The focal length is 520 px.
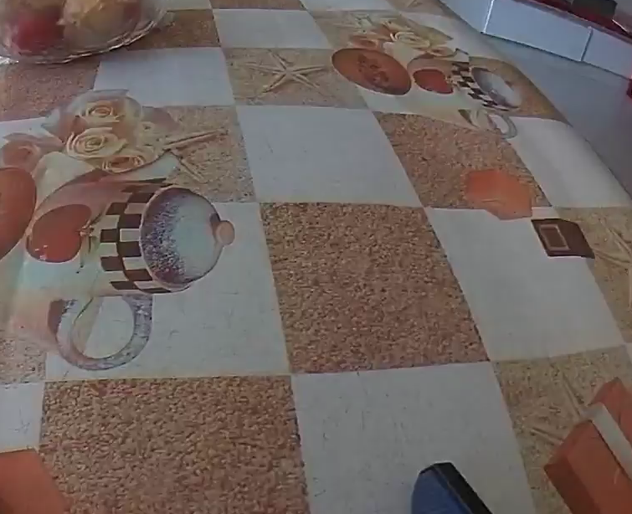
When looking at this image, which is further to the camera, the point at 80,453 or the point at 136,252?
the point at 136,252

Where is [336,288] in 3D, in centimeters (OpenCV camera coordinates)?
(0.6, 0.9, 15.3)

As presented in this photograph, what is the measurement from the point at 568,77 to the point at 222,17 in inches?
81.67

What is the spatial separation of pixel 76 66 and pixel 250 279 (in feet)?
0.534

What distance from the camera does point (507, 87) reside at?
271 mm

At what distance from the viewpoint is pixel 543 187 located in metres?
0.211

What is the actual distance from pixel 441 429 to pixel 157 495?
74mm

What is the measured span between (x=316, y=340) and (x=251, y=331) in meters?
0.018

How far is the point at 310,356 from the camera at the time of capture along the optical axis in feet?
0.444

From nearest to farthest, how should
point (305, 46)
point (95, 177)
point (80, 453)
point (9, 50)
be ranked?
1. point (80, 453)
2. point (95, 177)
3. point (9, 50)
4. point (305, 46)

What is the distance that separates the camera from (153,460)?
0.351 feet

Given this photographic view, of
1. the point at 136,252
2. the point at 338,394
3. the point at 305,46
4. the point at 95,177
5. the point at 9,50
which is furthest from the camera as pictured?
the point at 305,46

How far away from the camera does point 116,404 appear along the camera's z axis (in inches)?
4.49

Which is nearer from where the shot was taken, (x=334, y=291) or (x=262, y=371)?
(x=262, y=371)

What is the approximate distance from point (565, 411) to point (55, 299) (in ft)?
0.506

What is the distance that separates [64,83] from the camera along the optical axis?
215 millimetres

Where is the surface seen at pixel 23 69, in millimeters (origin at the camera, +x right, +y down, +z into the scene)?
(-144, -103, 223)

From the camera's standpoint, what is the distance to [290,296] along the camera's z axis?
14.8 centimetres

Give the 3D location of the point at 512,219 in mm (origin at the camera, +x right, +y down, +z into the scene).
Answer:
(78, -16, 193)

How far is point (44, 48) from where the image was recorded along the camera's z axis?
0.212m

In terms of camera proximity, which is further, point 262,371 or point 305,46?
point 305,46

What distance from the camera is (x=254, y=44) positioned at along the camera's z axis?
26.5cm

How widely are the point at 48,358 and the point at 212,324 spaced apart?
0.045 meters
